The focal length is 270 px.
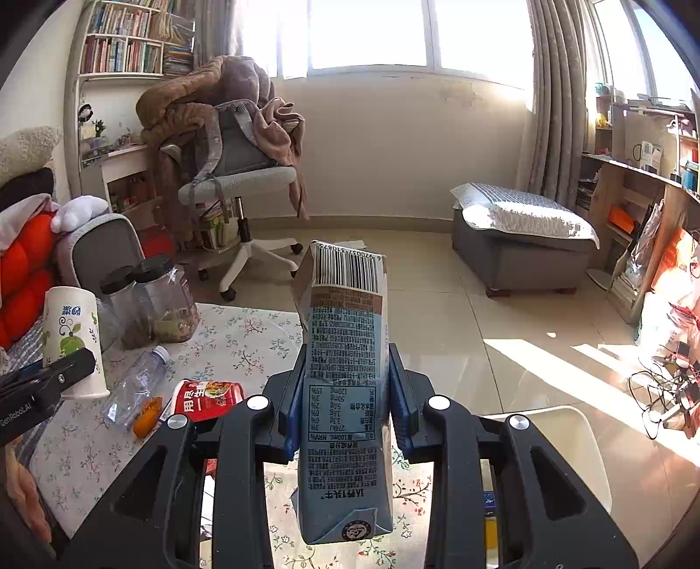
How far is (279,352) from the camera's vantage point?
1.448 feet

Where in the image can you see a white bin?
[576,445]

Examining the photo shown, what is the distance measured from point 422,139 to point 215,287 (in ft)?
4.713

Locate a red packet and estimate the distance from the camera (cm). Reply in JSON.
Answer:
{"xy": [206, 398], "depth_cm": 25.9}

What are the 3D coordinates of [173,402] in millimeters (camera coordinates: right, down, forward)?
(-209, 137, 248)

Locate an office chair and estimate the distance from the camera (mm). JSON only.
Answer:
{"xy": [236, 175], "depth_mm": 873}

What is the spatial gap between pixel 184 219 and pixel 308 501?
1.272m

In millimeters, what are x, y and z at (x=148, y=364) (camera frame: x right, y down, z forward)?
(-341, 131, 348)

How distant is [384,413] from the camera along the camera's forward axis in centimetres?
9.1

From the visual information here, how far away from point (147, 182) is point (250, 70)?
0.849 meters

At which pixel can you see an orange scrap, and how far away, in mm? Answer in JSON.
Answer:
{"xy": [147, 416], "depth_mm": 284}

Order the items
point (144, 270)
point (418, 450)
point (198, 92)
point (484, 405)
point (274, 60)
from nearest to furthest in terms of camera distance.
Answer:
point (418, 450)
point (144, 270)
point (484, 405)
point (198, 92)
point (274, 60)

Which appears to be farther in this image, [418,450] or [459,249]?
[459,249]

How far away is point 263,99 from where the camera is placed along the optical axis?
3.393 ft

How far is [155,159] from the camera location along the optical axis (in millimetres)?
874

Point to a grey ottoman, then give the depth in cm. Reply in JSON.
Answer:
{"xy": [521, 245], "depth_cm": 88.7}

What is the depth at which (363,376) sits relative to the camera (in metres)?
0.094

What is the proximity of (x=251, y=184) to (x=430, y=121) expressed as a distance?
1.159 metres

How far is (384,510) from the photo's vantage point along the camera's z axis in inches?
2.89

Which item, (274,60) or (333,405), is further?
(274,60)

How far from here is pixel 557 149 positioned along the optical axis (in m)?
1.070

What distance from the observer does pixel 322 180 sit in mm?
1694
